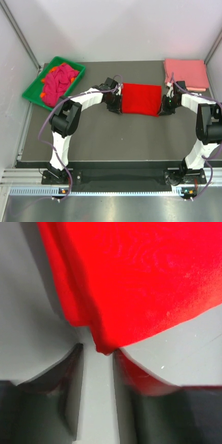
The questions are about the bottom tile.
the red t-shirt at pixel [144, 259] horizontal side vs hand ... right
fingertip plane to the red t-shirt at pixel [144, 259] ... 25 millimeters
